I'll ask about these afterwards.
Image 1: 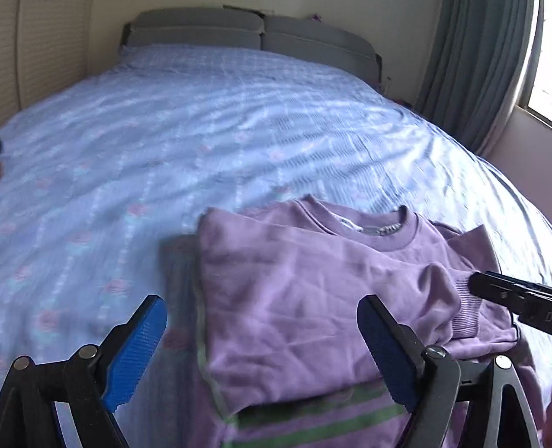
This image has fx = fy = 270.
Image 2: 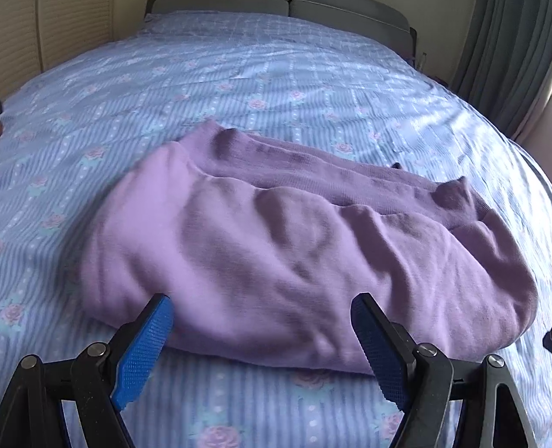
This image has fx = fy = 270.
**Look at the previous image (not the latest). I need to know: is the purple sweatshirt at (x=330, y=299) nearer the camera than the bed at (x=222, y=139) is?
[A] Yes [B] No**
A

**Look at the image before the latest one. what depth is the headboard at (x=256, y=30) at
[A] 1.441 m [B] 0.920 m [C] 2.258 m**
A

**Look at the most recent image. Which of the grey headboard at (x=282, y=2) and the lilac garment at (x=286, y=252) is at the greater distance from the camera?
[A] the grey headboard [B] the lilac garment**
A

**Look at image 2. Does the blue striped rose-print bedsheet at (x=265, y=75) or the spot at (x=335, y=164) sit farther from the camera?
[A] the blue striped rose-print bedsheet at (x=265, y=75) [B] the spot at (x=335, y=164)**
A

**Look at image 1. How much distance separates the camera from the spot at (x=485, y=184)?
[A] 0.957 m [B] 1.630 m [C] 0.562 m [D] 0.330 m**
C

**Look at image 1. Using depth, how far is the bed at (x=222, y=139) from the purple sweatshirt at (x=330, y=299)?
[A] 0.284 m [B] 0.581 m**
A

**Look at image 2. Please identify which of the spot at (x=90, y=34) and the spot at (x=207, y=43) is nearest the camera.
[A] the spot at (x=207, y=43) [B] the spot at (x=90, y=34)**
A

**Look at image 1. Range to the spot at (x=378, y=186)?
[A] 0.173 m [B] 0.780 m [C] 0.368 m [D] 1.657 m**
C

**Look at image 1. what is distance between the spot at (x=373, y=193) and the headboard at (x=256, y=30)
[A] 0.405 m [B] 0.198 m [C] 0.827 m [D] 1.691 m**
D

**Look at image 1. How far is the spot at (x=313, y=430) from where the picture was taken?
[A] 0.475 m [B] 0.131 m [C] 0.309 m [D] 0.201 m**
B

